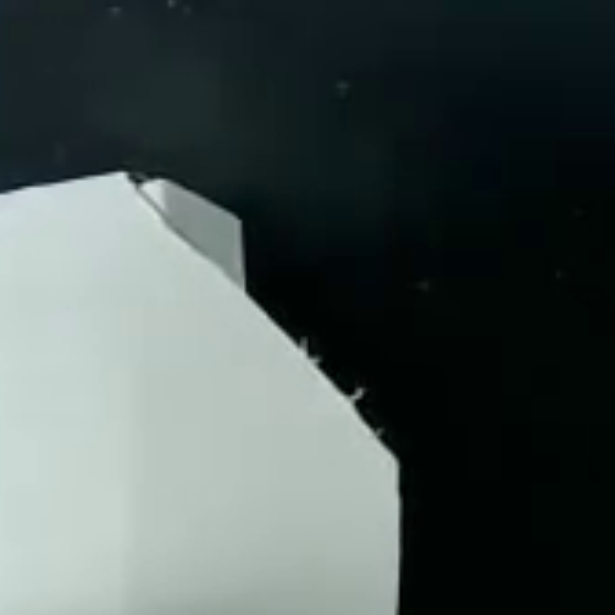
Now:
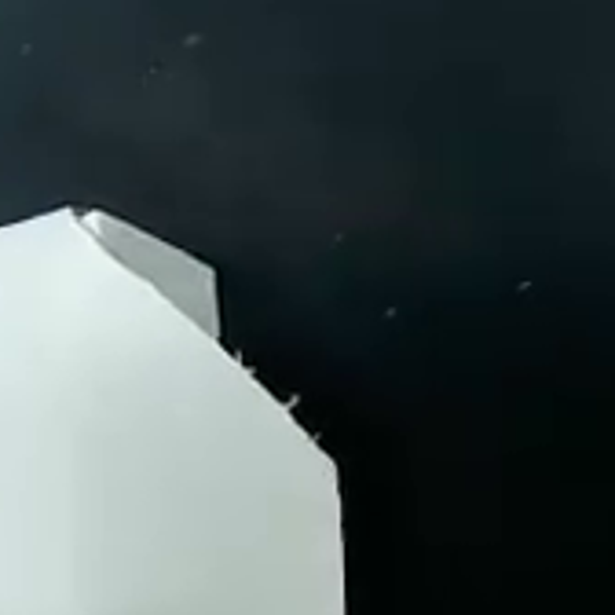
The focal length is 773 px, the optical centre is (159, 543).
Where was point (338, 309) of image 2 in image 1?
[372, 275]
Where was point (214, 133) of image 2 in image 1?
[243, 79]
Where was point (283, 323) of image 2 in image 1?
[315, 284]
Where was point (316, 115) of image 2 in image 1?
[354, 72]
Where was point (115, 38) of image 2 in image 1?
out of view
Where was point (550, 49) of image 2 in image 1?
[596, 36]
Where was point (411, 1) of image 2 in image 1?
out of view
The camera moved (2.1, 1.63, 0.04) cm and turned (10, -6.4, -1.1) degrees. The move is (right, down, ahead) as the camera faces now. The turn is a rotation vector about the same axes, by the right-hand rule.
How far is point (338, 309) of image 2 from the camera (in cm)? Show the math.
In image 1: (372, 275)
Lens distortion: too large to triangulate
Depth by eye ≈ 12.5 cm
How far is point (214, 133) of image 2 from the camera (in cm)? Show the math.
In image 1: (243, 79)
Lens distortion: too large to triangulate
Depth by eye ≈ 13.4 cm
